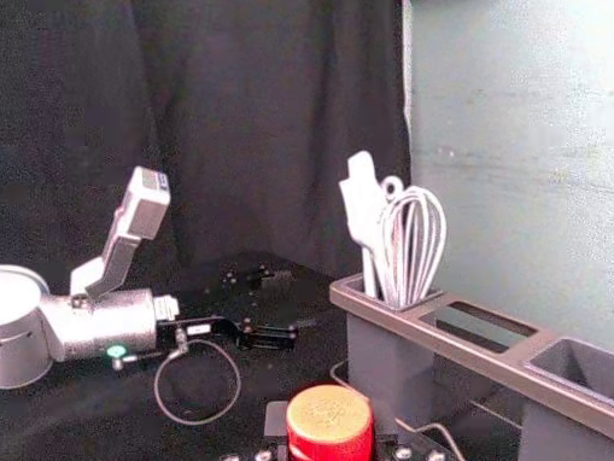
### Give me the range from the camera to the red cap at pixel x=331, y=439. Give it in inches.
Its depth is about 5.1 in.

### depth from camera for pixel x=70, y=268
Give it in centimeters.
The depth is 80.4 cm.

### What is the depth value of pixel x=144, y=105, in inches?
Around 30.7 in.

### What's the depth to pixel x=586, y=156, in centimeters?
Looks like 74.3 cm.

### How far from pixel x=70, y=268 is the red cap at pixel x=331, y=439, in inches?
Somewhere around 31.2 in.

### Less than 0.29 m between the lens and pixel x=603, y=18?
No

